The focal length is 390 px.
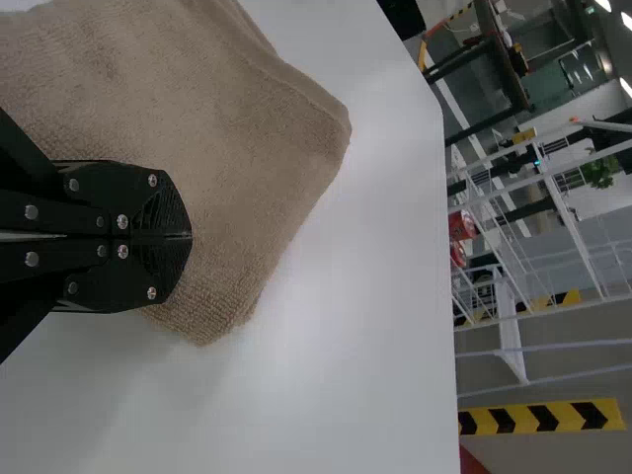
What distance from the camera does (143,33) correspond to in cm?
22.5

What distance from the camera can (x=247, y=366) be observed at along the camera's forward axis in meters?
0.243

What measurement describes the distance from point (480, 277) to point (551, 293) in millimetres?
384

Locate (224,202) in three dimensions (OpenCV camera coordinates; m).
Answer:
(-0.057, -0.019, 0.231)

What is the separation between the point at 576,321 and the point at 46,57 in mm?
2405

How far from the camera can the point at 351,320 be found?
1.134 ft

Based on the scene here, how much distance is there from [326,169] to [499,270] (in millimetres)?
2180

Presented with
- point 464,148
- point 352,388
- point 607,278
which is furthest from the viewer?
point 464,148

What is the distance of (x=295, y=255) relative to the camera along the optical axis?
319 mm

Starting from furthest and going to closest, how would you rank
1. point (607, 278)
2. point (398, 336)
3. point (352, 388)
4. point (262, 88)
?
point (607, 278), point (398, 336), point (352, 388), point (262, 88)

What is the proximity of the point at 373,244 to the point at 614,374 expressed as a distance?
1889mm

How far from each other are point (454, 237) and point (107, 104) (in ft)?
5.235

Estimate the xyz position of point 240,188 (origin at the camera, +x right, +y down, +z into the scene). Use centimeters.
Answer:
(-4.9, -2.9, 23.9)

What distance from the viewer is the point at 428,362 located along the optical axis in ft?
1.400

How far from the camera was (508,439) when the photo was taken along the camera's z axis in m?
1.977

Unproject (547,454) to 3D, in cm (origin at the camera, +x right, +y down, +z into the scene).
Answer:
(117.2, 114.0, 198.9)

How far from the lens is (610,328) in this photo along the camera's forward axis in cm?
188.2

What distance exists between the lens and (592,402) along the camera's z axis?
5.617 feet

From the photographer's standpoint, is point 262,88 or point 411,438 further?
point 411,438

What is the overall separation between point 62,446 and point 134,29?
215 mm

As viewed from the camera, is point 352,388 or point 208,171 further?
point 352,388

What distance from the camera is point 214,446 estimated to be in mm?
208
